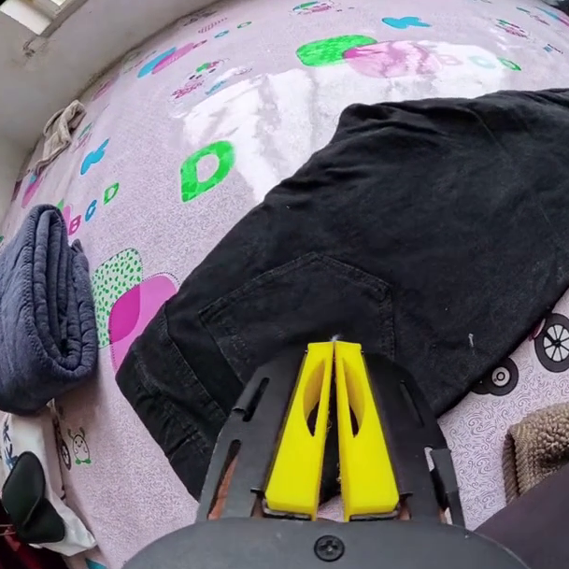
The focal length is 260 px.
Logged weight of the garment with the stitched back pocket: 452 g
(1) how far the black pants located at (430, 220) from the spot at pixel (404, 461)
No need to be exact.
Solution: 0.20 m
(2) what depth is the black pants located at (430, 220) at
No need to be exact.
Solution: I'd say 0.20 m.
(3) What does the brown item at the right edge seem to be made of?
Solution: It looks like a soft, textured fabric, maybe a fleecy or knitted one.
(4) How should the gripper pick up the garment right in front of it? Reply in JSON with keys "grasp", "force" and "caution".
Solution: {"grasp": "pinch a single edge or the waistband", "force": "light to moderate", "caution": "lift slowly so it doesn't bunch up or drag the sheet underneath"}
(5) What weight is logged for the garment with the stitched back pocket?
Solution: Its logged weight is 452 g.
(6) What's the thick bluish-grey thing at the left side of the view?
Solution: It's a piece of folded fabric, probably a folded garment.
